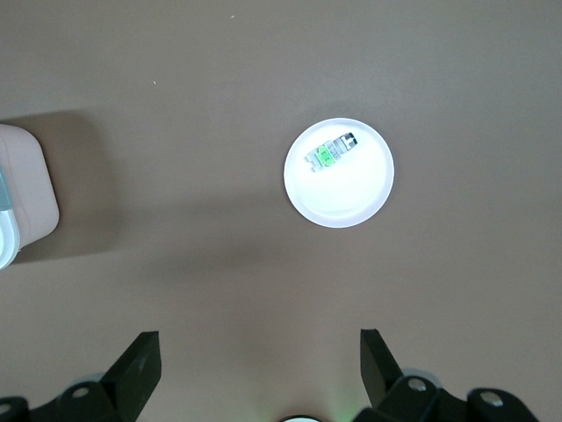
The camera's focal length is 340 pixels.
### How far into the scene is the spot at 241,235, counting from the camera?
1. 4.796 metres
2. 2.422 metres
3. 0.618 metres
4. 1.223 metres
3

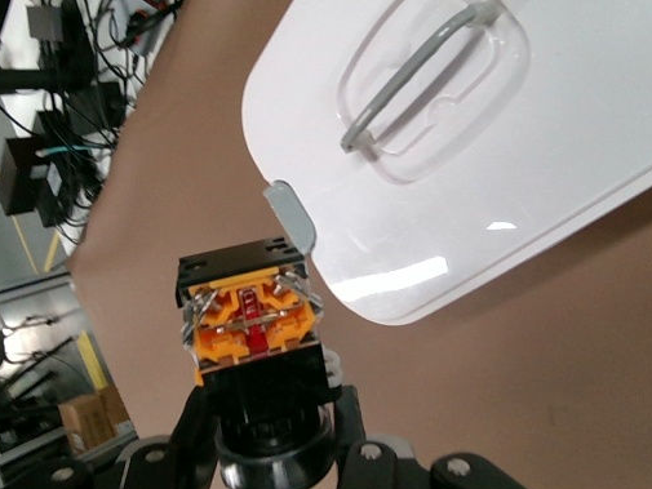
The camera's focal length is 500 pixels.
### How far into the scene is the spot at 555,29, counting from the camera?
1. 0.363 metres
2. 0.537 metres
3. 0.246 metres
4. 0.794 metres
3

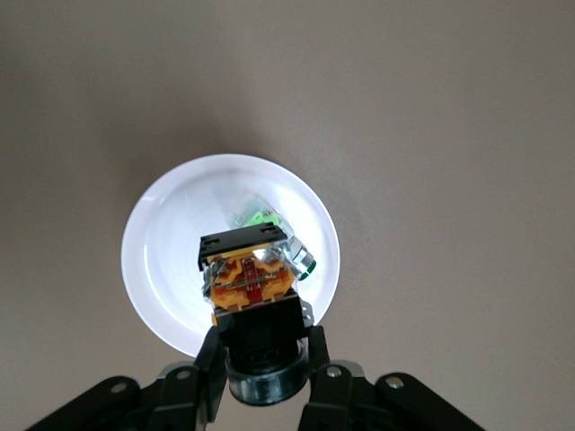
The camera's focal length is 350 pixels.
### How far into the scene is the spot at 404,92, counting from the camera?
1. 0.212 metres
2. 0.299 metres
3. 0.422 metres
2

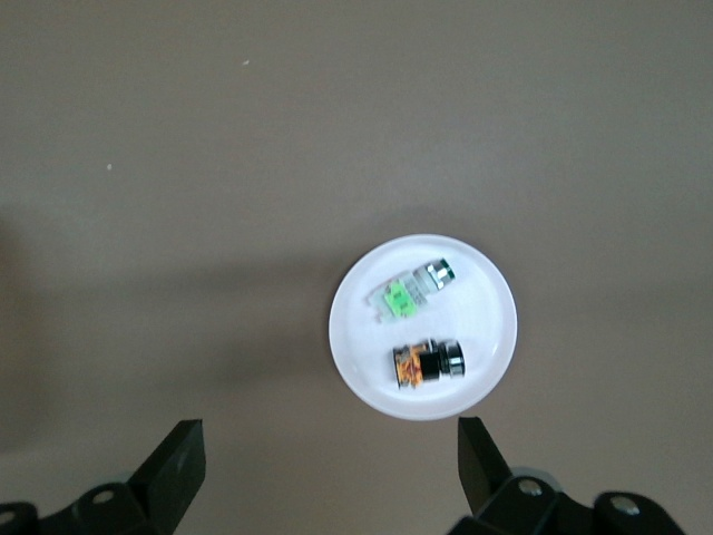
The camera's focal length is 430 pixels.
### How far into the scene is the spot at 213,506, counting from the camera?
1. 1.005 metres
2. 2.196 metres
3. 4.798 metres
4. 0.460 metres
4

